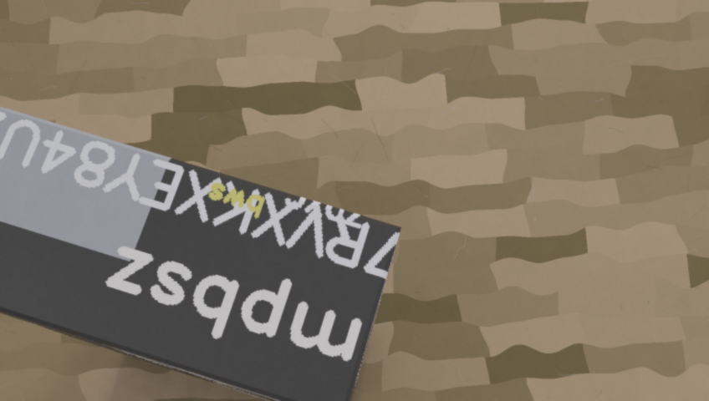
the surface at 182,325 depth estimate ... 15 cm.
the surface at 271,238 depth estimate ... 16 cm.
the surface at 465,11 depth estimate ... 36 cm.
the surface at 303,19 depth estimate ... 36 cm.
